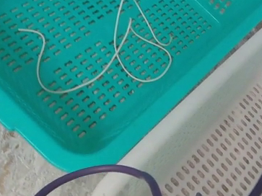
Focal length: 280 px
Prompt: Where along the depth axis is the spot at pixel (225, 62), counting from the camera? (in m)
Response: 0.25 m

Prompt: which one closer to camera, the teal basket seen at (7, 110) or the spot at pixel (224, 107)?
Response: the teal basket seen at (7, 110)

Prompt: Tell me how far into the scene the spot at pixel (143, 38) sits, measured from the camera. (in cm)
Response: 37 cm

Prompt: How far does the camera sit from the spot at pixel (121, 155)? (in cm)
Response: 20 cm

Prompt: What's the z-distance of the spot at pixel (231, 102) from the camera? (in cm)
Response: 35 cm

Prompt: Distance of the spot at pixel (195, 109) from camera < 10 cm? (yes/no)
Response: no

